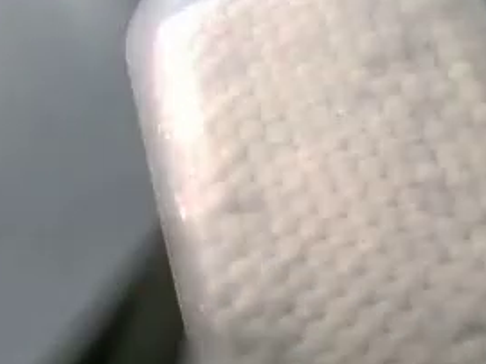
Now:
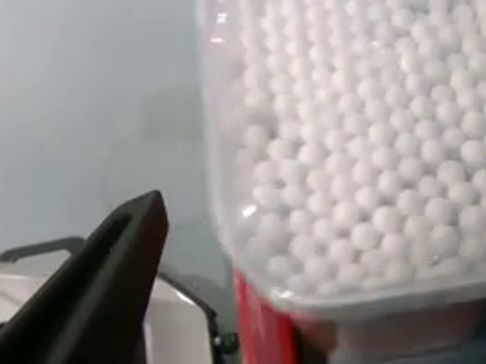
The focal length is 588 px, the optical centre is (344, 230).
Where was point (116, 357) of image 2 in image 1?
on the gripper
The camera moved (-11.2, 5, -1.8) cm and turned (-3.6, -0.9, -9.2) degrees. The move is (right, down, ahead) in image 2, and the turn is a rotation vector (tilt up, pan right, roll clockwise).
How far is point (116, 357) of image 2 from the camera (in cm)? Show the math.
In image 1: it moves with the camera, so can't triangulate
Depth by eye ≈ 9.6 cm
